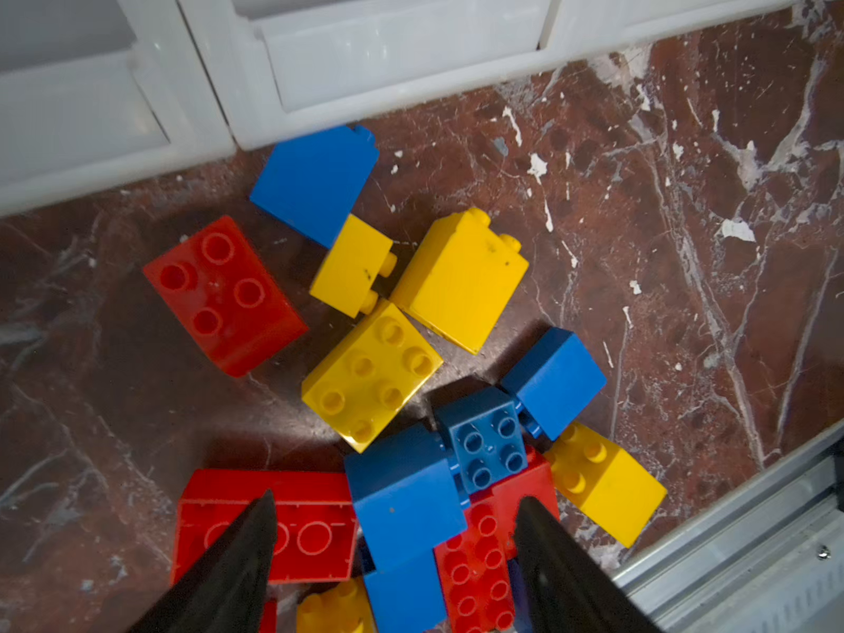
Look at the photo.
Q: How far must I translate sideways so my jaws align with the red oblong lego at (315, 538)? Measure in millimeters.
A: 30 mm left
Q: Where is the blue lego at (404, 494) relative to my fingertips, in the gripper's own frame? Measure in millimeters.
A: 5 mm right; 29 mm down; 30 mm forward
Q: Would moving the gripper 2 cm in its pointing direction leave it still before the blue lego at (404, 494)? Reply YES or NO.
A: YES
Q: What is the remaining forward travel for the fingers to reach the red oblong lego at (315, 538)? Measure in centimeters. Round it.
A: 3 cm
